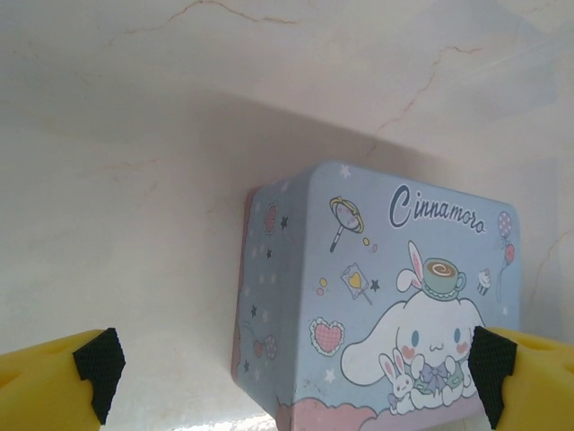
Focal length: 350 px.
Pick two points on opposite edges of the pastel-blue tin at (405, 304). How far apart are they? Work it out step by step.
Real size ≈ 18.5 cm
Edges: (238, 290), (519, 314)
Apparent size = √((519 - 238)² + (314 - 290)²) = 282 px
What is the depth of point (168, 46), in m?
0.20
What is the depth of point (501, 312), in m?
0.22
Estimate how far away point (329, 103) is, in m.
0.26
